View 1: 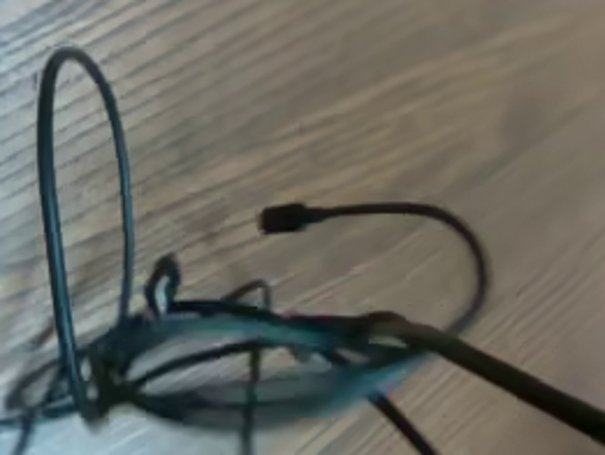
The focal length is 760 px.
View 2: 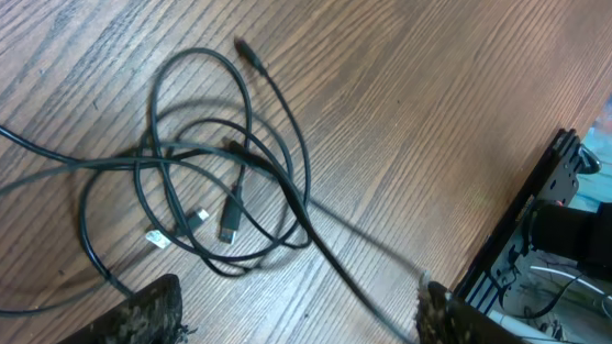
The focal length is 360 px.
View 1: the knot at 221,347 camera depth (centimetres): 37.8
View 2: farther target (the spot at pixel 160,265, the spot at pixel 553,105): spot at pixel 553,105
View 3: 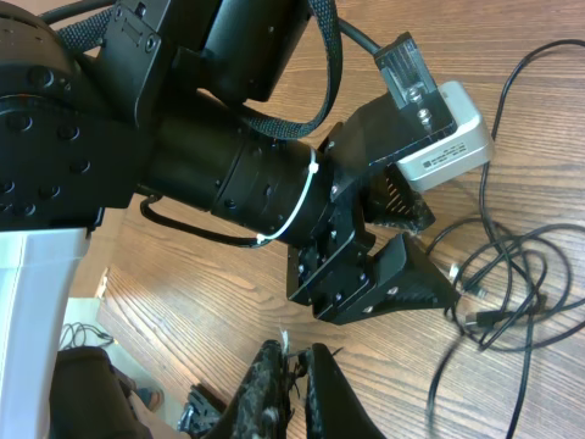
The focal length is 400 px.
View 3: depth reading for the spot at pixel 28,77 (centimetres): 12.7
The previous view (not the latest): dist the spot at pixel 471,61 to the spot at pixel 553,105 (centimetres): 18.5
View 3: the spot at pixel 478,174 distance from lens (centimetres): 46.7
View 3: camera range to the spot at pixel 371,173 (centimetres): 18.9
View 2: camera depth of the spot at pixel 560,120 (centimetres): 52.1
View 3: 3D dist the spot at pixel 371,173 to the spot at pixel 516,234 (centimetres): 32.5
